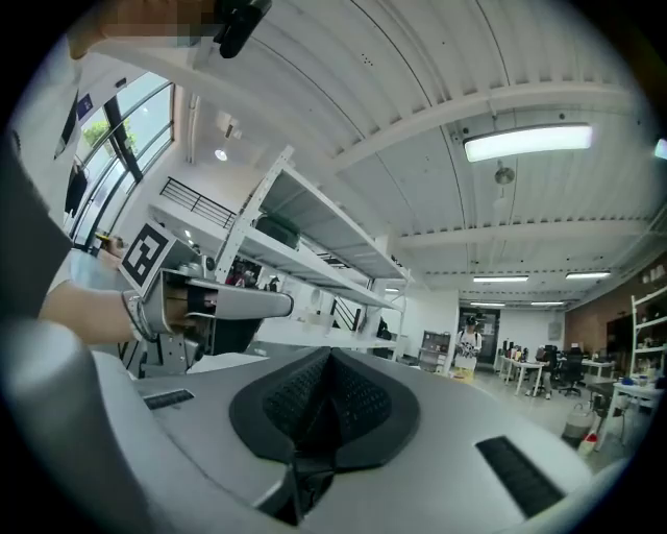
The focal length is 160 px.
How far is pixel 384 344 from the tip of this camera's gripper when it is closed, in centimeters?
166.8

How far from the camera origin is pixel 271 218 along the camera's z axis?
0.90 meters

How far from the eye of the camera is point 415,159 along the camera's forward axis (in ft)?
4.61

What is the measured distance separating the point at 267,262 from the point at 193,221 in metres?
6.11

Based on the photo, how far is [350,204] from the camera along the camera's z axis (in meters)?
2.14

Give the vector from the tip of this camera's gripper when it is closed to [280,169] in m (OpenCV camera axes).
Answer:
(-0.273, -0.571, 0.636)

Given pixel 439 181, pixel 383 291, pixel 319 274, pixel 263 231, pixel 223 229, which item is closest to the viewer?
pixel 263 231

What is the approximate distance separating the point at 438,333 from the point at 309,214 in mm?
5365

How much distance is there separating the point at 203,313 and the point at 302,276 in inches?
52.34

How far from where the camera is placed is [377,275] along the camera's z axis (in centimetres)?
219.8

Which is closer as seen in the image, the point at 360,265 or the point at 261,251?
the point at 261,251

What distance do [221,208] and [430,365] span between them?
9.44 meters

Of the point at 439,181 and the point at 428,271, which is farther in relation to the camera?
the point at 428,271

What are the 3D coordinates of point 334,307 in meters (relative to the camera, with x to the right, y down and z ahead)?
(0.025, 1.205, 4.542)

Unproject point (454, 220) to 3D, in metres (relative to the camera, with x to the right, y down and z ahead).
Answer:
(1.885, -0.708, 2.032)

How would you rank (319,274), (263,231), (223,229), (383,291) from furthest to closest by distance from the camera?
(223,229)
(383,291)
(319,274)
(263,231)

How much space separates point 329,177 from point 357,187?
514mm

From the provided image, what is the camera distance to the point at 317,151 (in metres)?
1.56

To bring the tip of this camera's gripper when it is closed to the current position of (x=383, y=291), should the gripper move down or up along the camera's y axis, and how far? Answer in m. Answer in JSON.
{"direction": "down", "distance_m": 0.340}

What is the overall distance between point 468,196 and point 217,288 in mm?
2491

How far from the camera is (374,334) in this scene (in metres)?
2.20

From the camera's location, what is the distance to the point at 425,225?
2391mm

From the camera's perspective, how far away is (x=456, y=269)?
338.8 cm

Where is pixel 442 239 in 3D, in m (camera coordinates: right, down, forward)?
(1.852, -0.456, 2.338)

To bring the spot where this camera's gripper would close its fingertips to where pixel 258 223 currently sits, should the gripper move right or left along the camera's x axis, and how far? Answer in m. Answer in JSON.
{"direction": "left", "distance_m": 0.428}

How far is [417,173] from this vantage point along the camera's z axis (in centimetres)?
157.1

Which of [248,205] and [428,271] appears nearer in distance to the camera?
[248,205]
